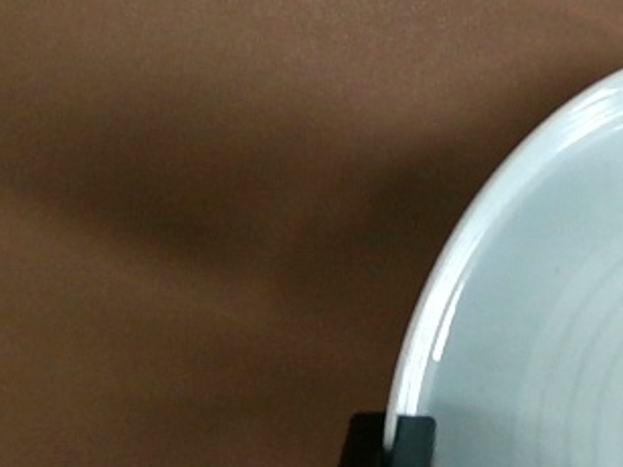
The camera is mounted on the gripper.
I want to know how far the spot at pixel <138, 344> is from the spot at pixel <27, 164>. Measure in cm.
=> Just about 5.7 cm.
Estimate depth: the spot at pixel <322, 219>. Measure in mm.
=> The spot at pixel <322, 219> sits about 223 mm away.
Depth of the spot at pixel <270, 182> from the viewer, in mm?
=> Looks like 220 mm.
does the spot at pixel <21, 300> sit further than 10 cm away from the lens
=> yes
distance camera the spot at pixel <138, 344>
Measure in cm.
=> It's roughly 23.1 cm from the lens.
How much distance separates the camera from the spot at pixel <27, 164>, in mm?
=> About 219 mm from the camera.
